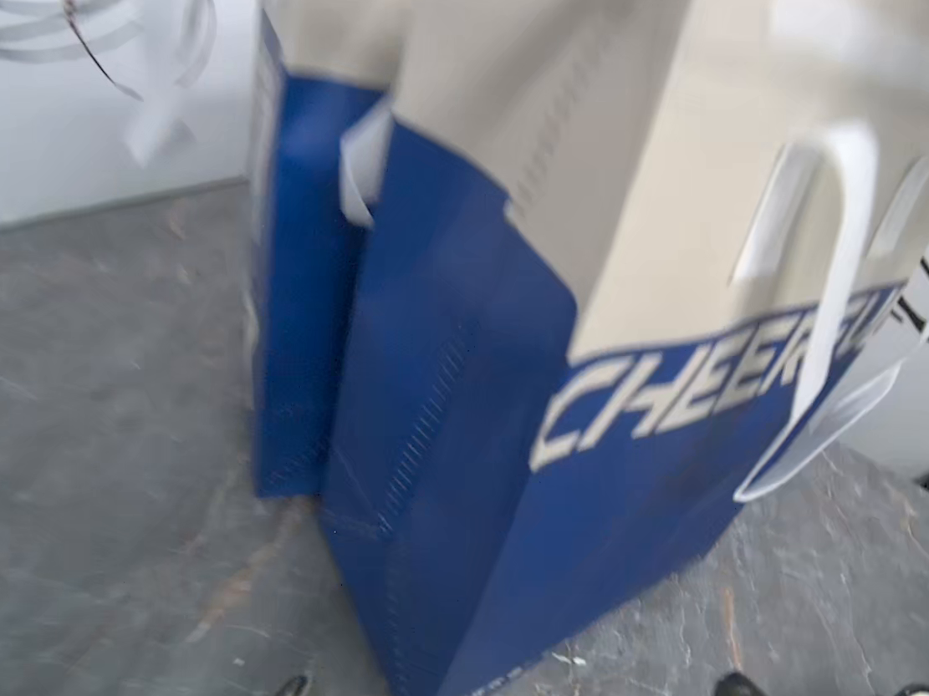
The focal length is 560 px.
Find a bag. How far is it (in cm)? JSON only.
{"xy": [705, 85], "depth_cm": 10.1}
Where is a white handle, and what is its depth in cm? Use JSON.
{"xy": [364, 140], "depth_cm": 18.4}
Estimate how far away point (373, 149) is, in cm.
18.5
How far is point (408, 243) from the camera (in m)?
0.175
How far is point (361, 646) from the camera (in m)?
0.252
